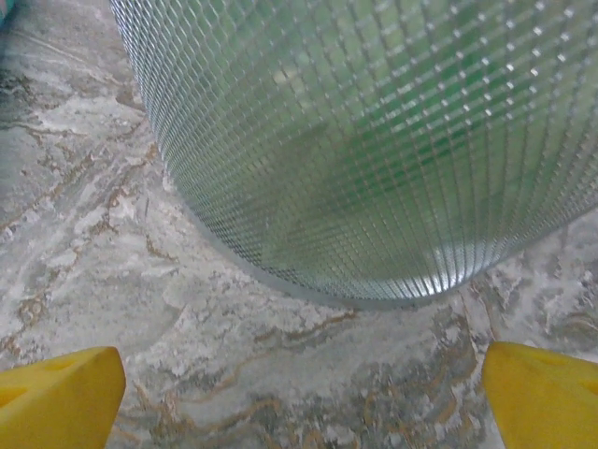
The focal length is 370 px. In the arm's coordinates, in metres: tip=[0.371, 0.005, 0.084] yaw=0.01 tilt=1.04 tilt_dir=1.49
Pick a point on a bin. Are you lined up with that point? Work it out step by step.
Bin: pixel (374, 140)
Going straight down, the gripper lands at: (281, 402)
Gap right in the image ≈ 0.011 m
Gap up in the image ≈ 0.040 m
Image right, in the arm's axes = (cos(yaw), sin(yaw)) = (cos(0.01), sin(0.01)) = (1.000, 0.010)
Image up, in the arm's axes = (-sin(yaw), cos(yaw)) = (-0.010, 1.000)
Move = gap right × image right + gap up × image up = 0.011 × (1.000, 0.010) + 0.040 × (-0.010, 1.000) = (0.011, 0.040) m
Goal = tip + move = (0.371, 0.005) + (0.011, 0.040) = (0.382, 0.045) m
Distance to move = √(0.011² + 0.040²) = 0.041 m
Lined up (within 0.02 m)? 0.041 ≥ 0.02, so no
